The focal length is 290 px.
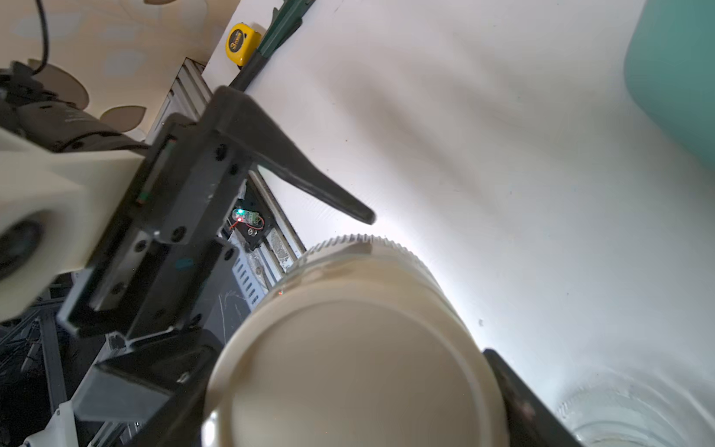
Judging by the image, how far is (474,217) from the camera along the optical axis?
0.943 feet

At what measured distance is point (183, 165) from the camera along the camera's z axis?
0.130 metres

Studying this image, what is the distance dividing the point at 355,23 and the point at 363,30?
0.018 metres

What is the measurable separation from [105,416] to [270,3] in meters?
0.509

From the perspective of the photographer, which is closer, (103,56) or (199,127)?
(199,127)

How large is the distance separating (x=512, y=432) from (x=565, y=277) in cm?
22.6

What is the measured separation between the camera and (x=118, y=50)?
506 millimetres

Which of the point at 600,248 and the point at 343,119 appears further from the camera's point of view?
the point at 343,119

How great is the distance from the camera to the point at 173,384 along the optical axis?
13.5 centimetres

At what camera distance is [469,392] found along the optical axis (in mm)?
87

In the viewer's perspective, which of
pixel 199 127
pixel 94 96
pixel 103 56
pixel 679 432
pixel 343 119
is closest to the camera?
pixel 199 127

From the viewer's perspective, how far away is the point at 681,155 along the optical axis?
0.218 meters

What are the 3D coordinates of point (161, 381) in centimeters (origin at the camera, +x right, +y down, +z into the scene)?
(-8.8, 6.6, 13.2)

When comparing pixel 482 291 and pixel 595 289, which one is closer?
pixel 595 289

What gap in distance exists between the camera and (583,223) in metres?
0.247

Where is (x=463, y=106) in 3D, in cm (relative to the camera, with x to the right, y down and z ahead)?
(10.7, -11.1, 29.3)

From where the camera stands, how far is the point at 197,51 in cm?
57.2

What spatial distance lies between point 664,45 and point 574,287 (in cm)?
17.2

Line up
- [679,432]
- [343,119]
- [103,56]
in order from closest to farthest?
[679,432], [343,119], [103,56]

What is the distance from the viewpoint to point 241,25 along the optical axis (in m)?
0.438

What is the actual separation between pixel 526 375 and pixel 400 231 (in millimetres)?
162

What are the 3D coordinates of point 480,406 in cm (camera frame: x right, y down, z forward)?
(3.5, 4.8, 8.7)

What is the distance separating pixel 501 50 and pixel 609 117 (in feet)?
0.352
